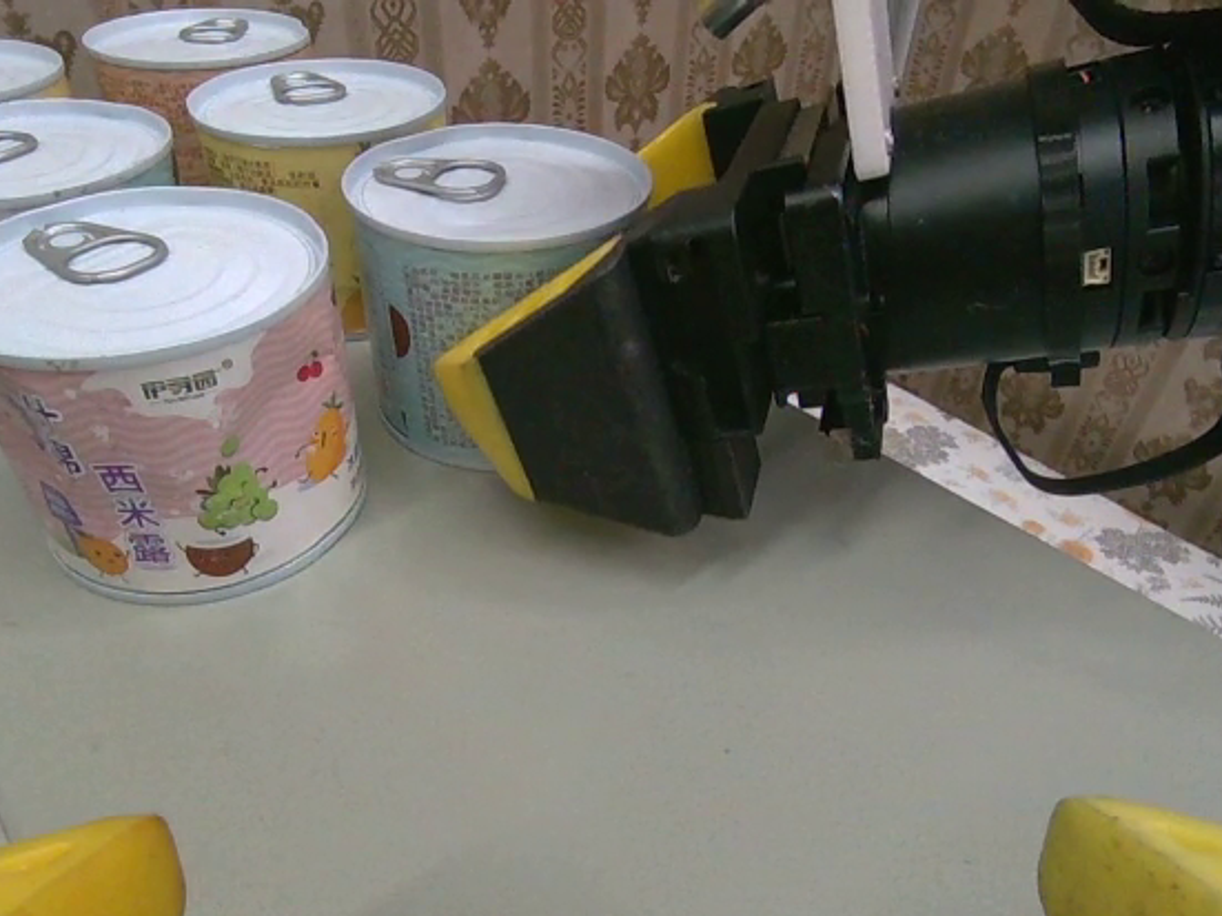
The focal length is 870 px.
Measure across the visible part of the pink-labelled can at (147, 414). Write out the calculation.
Physical span ~ 9.4 cm
Endpoints: (110, 194), (180, 603)
Apparent span = sqrt((180 - 110)**2 + (603 - 194)**2) = 415 px
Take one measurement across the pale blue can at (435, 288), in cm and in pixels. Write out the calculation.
Physical span ~ 8.3 cm
Endpoints: (377, 387), (532, 125)
Apparent span = sqrt((532 - 377)**2 + (387 - 125)**2) = 304 px
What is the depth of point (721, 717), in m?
0.17
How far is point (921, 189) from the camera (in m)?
0.16
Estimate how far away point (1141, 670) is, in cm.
17.9
